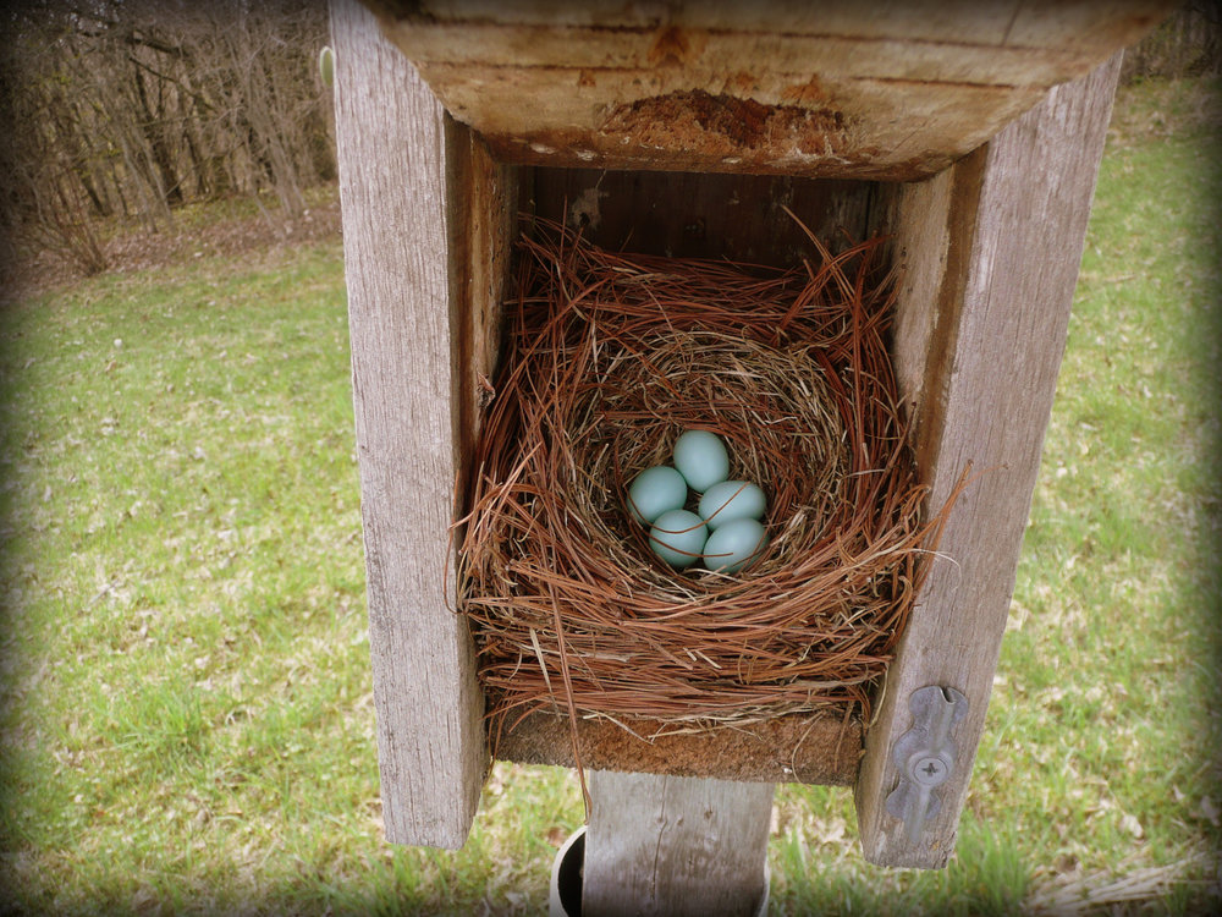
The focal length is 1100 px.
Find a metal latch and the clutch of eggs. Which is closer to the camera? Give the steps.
Metal latch: at (925, 756), depth ~ 28.7 cm
Clutch of eggs: at (714, 515), depth ~ 34.3 cm
Compare the depths: 28.7 < 34.3
Closer: metal latch
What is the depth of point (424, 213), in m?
0.250
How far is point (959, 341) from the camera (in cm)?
25.8
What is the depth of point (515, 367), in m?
0.302
